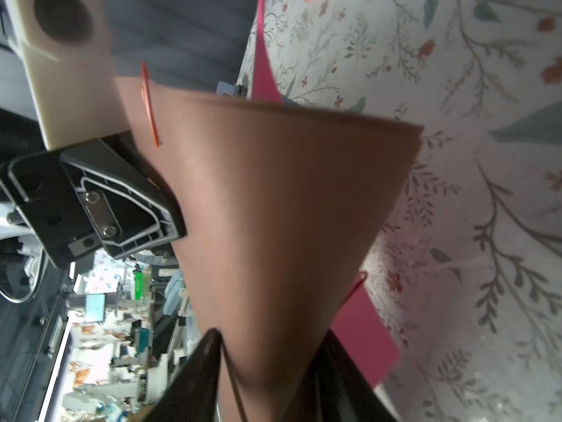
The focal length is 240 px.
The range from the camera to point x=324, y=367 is 8.2 cm.
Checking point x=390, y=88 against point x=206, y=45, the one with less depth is point x=390, y=88.
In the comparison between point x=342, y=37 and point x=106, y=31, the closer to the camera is point x=106, y=31.
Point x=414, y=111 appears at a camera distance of 17.7 cm.
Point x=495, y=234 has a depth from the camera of 13.2 cm.
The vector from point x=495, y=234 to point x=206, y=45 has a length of 63.7 cm.
